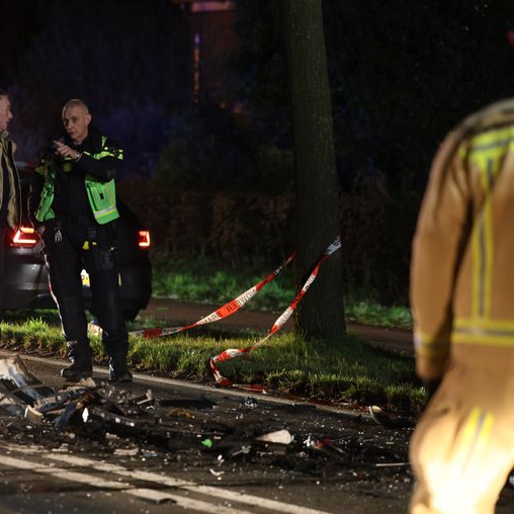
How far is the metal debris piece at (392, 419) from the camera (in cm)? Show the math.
Opposite edges: (367, 409), (413, 426)
Actual size: about 29.3 cm
Size in pixels = sqrt((413 - 367)^2 + (426 - 409)^2) = 49 px
Focal length: about 2130 px
Depth = focal length * actual size / size in pixels = 2130 * 29.3 / 49 = 1273.7 cm
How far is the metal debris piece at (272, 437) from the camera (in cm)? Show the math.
Opposite edges: (256, 437), (292, 442)
Actual size: about 19.4 cm
Size in pixels = sqrt((292 - 256)^2 + (442 - 437)^2) = 36 px
Depth = focal length * actual size / size in pixels = 2130 * 19.4 / 36 = 1147.8 cm
